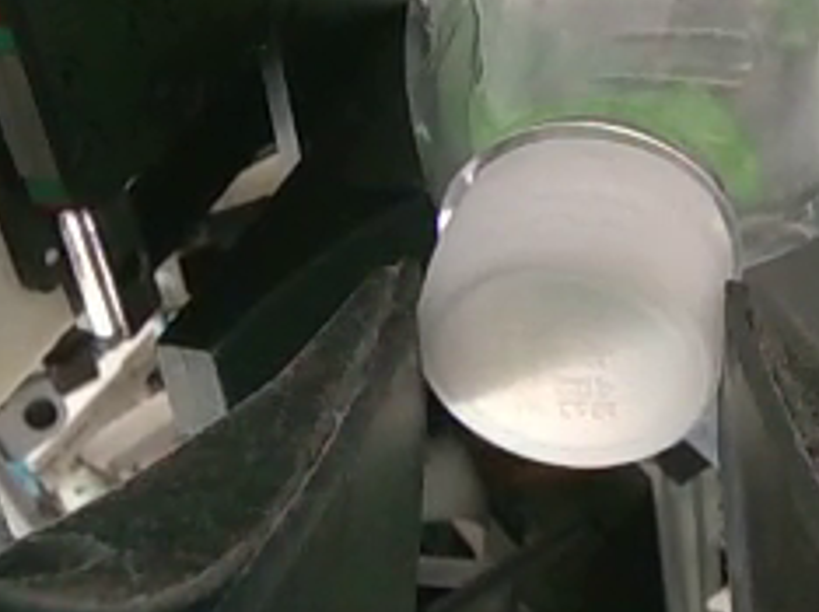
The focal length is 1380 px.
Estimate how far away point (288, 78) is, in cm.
22.2
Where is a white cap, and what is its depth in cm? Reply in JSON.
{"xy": [582, 257], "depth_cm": 13.1}
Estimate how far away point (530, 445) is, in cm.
14.0
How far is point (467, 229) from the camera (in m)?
0.137
